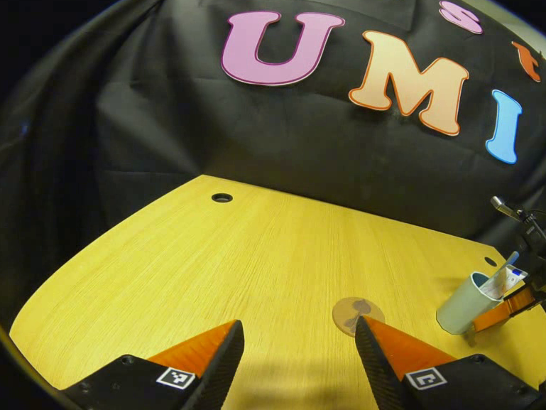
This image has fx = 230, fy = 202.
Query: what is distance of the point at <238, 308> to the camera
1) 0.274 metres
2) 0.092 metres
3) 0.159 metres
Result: 1) 0.274 metres
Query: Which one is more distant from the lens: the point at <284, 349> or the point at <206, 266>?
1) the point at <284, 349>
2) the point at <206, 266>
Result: 2) the point at <206, 266>
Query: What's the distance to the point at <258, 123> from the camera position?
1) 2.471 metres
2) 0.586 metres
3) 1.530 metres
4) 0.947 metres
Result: 2) 0.586 metres
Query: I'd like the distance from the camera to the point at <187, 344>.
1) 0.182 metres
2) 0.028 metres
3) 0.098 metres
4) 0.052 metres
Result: 3) 0.098 metres
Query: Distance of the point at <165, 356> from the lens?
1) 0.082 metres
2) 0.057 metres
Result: 1) 0.082 metres
